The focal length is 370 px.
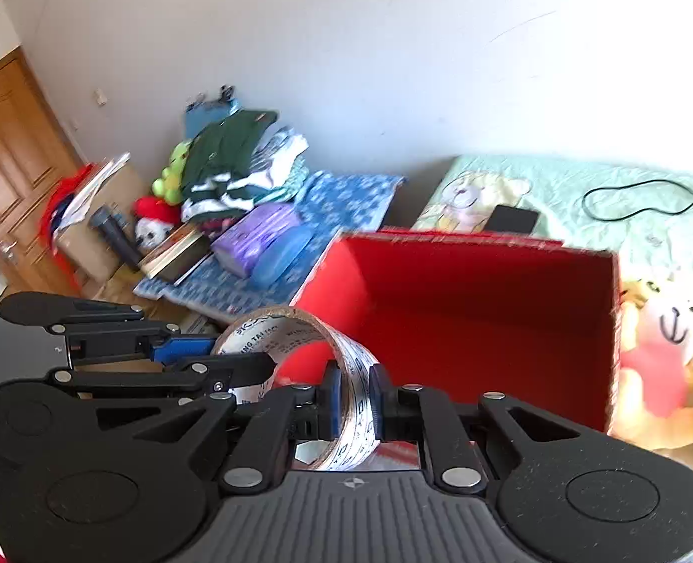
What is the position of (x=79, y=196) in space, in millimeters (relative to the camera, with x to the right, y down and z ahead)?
(-740, -233, 819)

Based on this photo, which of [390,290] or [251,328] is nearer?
[251,328]

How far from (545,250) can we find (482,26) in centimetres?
42.5

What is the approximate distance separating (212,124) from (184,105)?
1.296 feet

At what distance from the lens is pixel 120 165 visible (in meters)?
0.921

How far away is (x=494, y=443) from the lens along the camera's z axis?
0.071m

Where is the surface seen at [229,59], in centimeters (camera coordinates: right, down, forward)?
(-28.0, -52.0, 73.5)

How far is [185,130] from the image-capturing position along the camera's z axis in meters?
0.889

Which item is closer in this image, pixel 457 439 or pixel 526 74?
pixel 457 439

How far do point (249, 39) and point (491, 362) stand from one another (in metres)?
0.780

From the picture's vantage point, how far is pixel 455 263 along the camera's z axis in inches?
12.90

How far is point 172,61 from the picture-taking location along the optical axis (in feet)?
2.642

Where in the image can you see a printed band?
[353, 403]

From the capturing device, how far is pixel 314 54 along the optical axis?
64.0cm

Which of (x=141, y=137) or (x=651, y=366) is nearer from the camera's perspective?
(x=651, y=366)

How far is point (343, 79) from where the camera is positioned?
25.96 inches

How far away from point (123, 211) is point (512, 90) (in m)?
0.993

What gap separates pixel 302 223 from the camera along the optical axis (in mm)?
629
